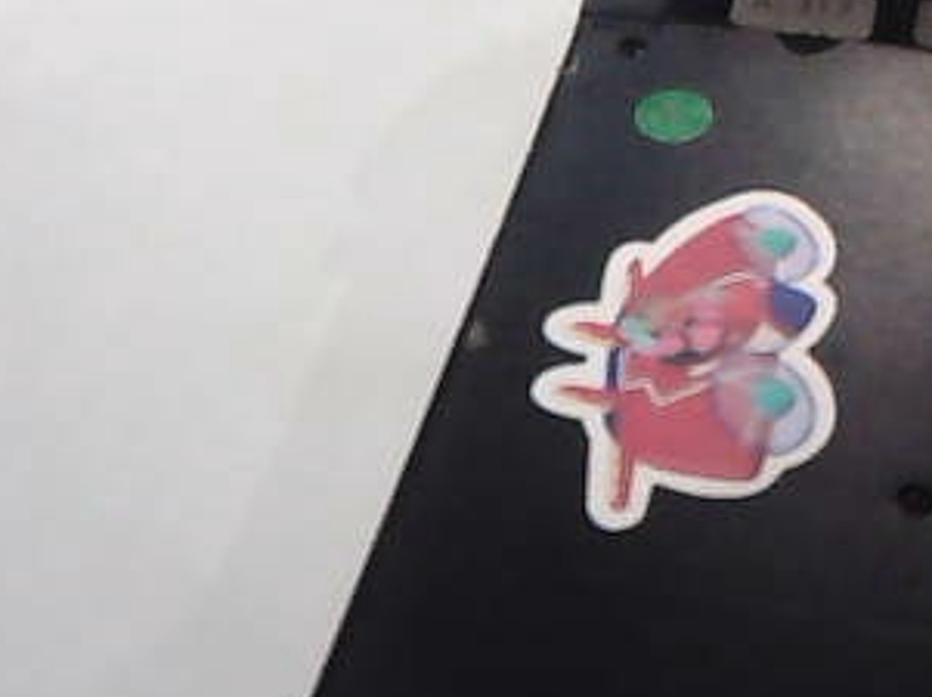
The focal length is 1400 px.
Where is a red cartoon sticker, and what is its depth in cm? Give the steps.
Position in the image: (698, 388)
Opposite edges: (581, 419), (834, 301)
Size in the image = √((834 - 581)² + (419 - 301)²) = 279 px
Physical size ≈ 3.4 cm
Distance from the camera = focal length × physical size / size in the image = 1400 × 3.4 / 279 = 17.1 cm
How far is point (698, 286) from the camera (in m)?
0.171
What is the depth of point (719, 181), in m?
0.182
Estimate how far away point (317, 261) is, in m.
0.207
